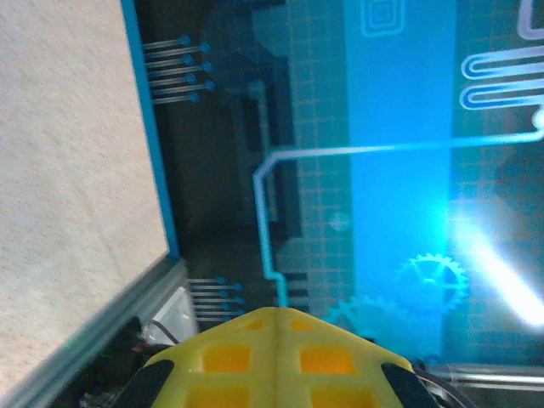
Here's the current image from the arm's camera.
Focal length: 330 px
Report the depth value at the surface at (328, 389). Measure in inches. 2.3in
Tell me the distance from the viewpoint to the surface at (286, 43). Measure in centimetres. 63.9cm
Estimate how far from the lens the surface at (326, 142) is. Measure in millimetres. 676mm
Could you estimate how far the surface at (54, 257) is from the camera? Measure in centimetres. 43.6cm
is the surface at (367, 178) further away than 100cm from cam no
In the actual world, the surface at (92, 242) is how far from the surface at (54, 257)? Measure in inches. 2.8in
